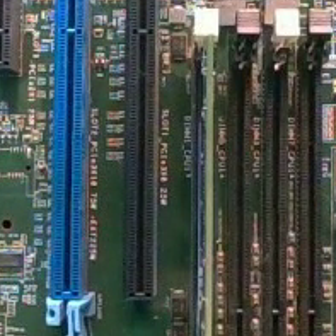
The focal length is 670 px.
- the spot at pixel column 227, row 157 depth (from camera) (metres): 0.196
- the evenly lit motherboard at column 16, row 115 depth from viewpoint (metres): 0.199
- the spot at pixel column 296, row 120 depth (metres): 0.195
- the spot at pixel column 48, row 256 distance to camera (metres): 0.198
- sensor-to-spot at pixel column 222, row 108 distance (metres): 0.196
